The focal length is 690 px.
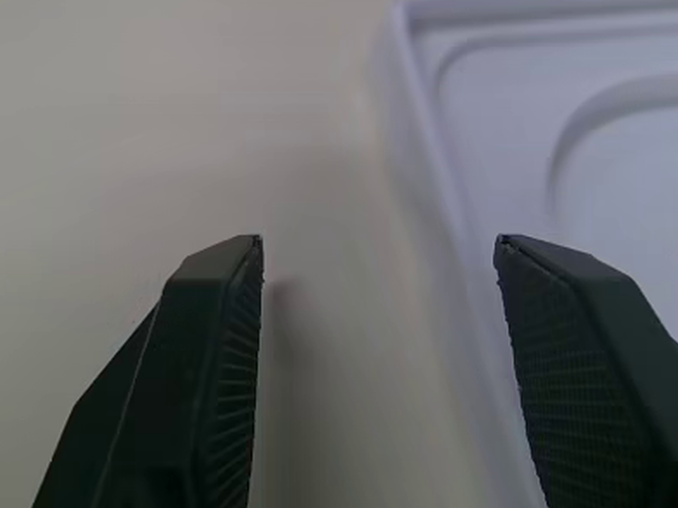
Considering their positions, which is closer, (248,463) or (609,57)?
(248,463)

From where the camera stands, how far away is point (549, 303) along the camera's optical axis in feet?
0.265

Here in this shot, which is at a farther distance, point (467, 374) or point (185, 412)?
point (467, 374)

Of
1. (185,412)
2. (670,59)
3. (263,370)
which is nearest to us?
(185,412)

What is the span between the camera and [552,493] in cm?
8.2

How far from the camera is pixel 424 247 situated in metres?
0.119

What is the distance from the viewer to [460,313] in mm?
113

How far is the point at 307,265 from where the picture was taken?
0.114 meters

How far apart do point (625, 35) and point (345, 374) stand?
0.317ft

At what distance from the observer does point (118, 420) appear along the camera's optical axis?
2.52 inches

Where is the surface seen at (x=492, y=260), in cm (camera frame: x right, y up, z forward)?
(2.6, -0.1, 11.7)

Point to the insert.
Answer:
[673, 163]

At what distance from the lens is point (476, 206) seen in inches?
4.82

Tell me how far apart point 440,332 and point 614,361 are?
4.9 centimetres

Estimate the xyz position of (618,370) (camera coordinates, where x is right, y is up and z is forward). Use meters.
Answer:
(0.026, -0.011, 0.066)

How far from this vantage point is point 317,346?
0.109 m
